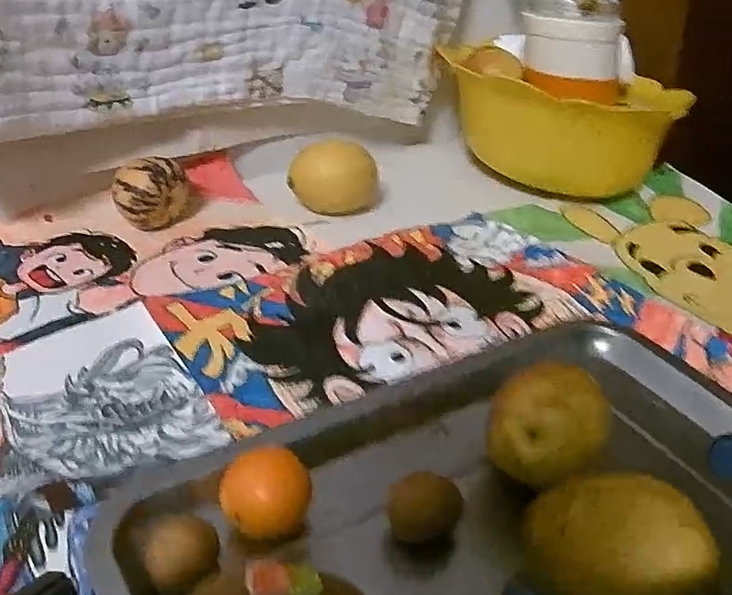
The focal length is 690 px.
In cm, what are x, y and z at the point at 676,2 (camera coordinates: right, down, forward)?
(30.1, -29.4, 56.5)

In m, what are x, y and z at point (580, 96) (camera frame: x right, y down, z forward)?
(0.175, -0.166, 0.519)

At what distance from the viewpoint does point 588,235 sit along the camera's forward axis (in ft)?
1.67

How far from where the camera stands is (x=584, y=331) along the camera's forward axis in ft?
1.21

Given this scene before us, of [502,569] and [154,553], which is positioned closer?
[154,553]

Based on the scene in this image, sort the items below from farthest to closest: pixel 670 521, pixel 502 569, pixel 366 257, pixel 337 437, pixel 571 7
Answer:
pixel 571 7 → pixel 366 257 → pixel 337 437 → pixel 502 569 → pixel 670 521

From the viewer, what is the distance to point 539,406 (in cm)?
25.5

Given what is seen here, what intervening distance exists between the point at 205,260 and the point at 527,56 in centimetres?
32.1

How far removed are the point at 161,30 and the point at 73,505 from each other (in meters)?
0.32

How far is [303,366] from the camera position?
1.128 ft

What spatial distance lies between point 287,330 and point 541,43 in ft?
1.08

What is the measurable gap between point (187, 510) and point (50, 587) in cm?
14.5

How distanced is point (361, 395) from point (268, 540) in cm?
8.6

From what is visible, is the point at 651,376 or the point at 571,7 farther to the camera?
the point at 571,7

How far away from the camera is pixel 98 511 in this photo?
23.6 cm

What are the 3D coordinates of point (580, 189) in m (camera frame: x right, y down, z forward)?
(0.177, -0.093, 0.540)

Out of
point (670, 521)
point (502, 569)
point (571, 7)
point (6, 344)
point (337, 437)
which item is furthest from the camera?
point (571, 7)

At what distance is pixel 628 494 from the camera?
208 millimetres

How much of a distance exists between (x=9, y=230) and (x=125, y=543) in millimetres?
303

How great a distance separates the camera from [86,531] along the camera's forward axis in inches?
9.31

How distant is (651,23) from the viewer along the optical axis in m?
0.59

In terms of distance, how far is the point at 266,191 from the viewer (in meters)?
0.53

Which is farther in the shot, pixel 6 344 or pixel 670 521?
pixel 6 344
